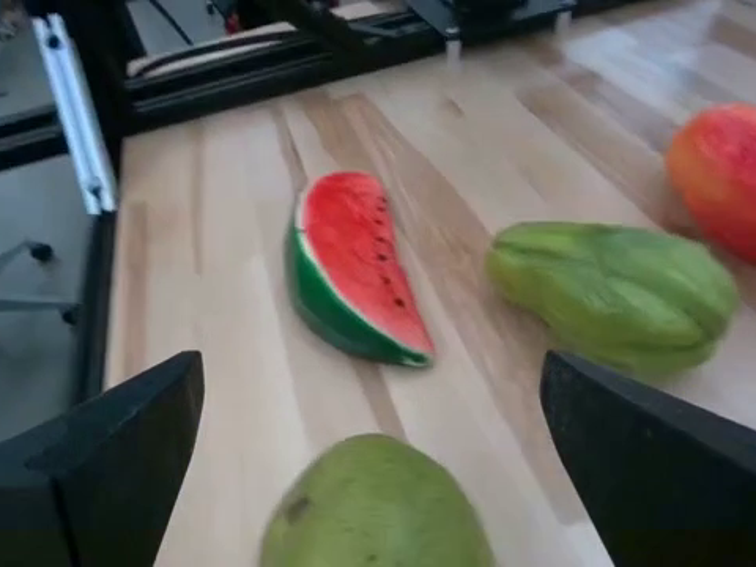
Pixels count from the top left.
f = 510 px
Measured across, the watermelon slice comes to 6.4 centimeters.
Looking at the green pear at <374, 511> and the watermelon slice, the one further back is the watermelon slice.
